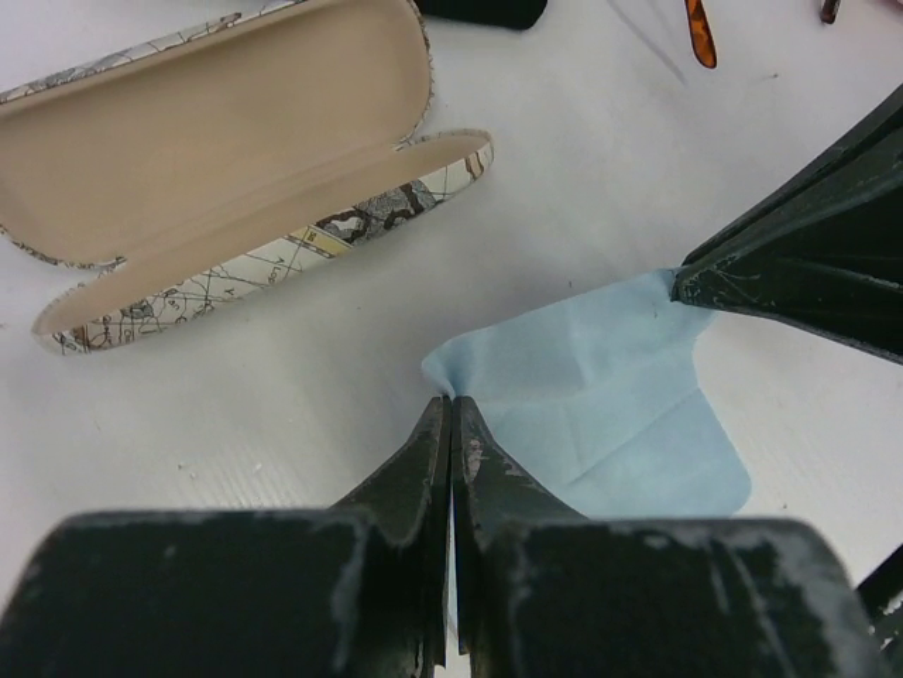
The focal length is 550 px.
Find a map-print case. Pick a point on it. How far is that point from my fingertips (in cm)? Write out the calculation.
Where the fingertips would meet: at (451, 409), depth ≈ 14.9 cm
Map-print case: at (212, 161), depth ≈ 20.3 cm
Forward = object depth - fingertip depth = 20.3 - 14.9 = 5.4 cm
Right of the fingertips ≈ -9.0 cm
Down from the fingertips ≈ -8.5 cm
Straight-line distance = √(forward² + right² + down²) = √(5.4² + (-9.0)² + (-8.5)²) = 13.5 cm
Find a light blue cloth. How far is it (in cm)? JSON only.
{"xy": [584, 387], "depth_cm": 20.2}
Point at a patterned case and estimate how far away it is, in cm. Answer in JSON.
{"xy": [368, 219], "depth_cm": 17.1}
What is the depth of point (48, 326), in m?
0.159
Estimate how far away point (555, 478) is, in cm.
21.0
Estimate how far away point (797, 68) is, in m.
0.275
